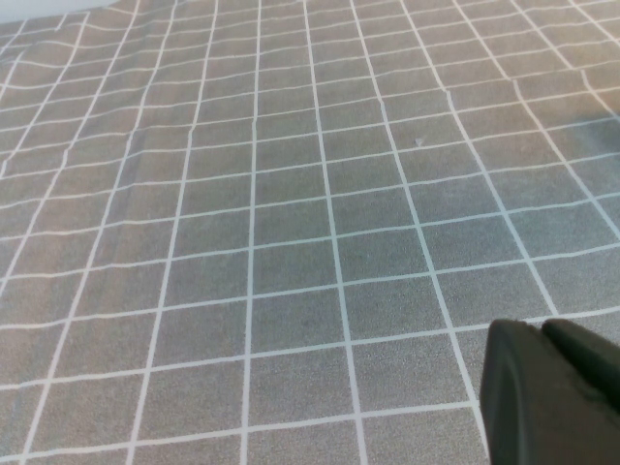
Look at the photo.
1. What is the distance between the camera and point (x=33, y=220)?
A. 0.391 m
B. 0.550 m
A
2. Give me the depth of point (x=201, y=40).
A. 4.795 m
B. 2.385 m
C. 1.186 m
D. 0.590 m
D
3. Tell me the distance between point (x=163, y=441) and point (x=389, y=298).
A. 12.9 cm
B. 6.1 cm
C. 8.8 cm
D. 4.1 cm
A
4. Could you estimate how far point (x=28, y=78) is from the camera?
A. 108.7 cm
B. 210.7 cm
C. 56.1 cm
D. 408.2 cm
C
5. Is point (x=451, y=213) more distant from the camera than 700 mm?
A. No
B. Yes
A
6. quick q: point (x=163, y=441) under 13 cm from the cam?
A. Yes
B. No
B
